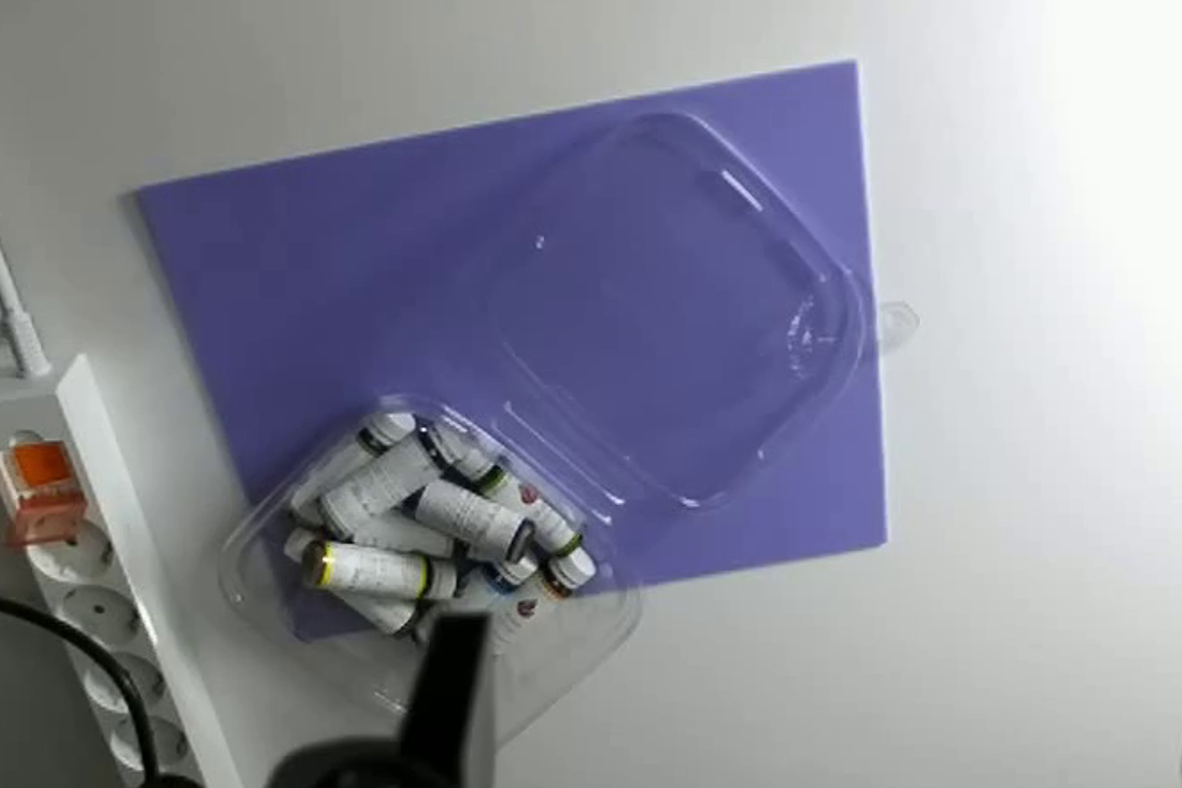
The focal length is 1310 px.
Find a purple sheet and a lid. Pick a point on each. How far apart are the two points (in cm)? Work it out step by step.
Purple sheet: pixel (320, 243), depth ≈ 60.8 cm
Lid: pixel (660, 293), depth ≈ 63.2 cm
Difference across the image ≈ 16.0 cm
Depth difference = 63.2 - 60.8 = 2.4 cm
Total distance = √(difference across the image² + depth difference²) = √(16.0² + 2.4²) = 16.2 cm
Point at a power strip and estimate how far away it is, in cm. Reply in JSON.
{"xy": [97, 573], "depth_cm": 65.4}
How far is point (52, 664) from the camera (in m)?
0.722
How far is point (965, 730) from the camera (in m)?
0.801
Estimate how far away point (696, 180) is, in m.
0.605
